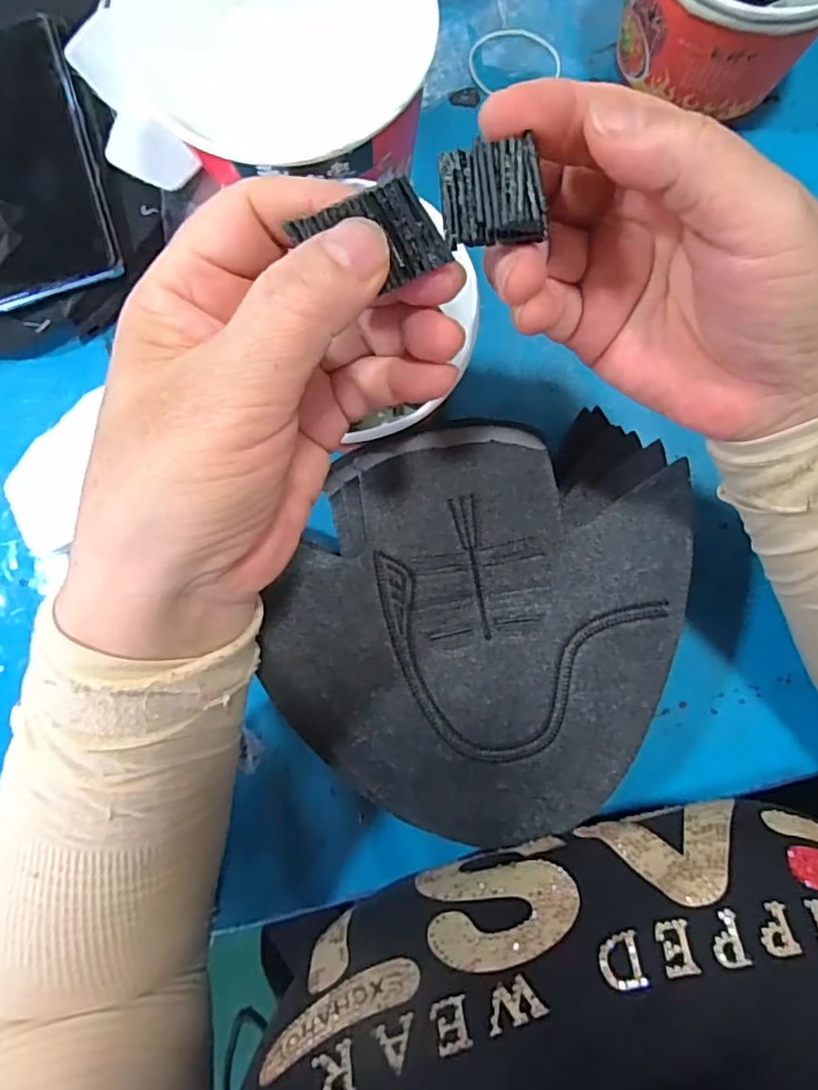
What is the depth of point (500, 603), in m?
0.257
